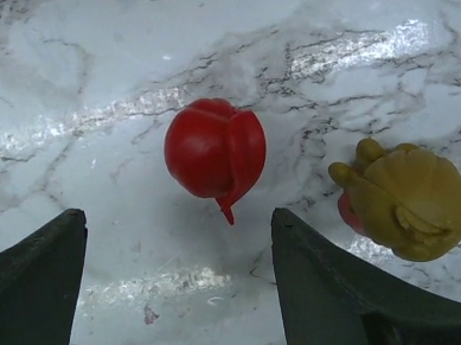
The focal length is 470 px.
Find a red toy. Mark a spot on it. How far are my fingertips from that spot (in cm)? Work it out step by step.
Where the fingertips would meet: pixel (177, 221), depth ≈ 14.9 cm
Red toy: pixel (215, 145), depth ≈ 14.7 cm
Forward = object depth − fingertip depth = 14.7 − 14.9 = -0.2 cm
Right of the fingertips ≈ 1.2 cm
Down from the fingertips ≈ -2.4 cm
Total distance = √(forward² + right² + down²) = √((-0.2)² + 1.2² + (-2.4)²) = 2.7 cm
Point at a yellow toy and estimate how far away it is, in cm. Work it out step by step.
Location: (408, 199)
Edges: (373, 240), (426, 151)
Apparent span = √((426 − 373)² + (240 − 151)²) = 104 px
Actual span ≈ 3.3 cm
Distance = focal length × actual span ÷ apparent span = 470 × 3.3 ÷ 104 = 14.9 cm
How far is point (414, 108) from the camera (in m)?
0.184
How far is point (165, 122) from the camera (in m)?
0.201
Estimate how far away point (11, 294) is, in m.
0.090
